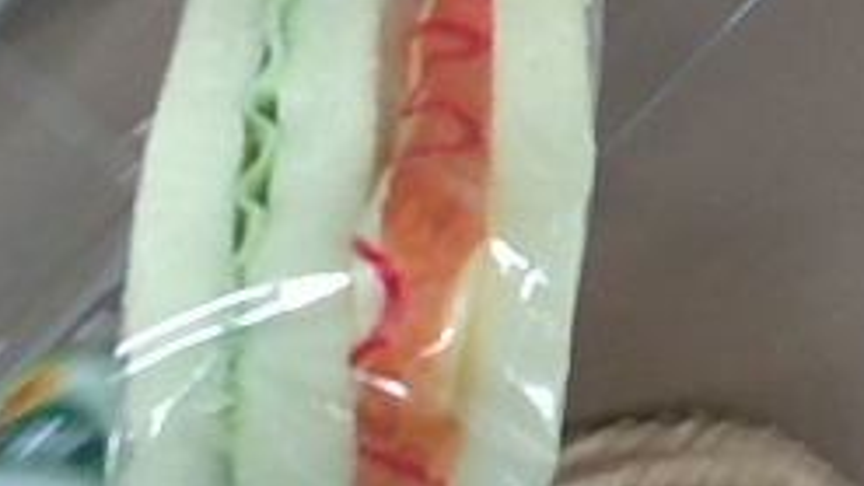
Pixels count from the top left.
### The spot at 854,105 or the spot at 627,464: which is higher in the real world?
It's the spot at 627,464.

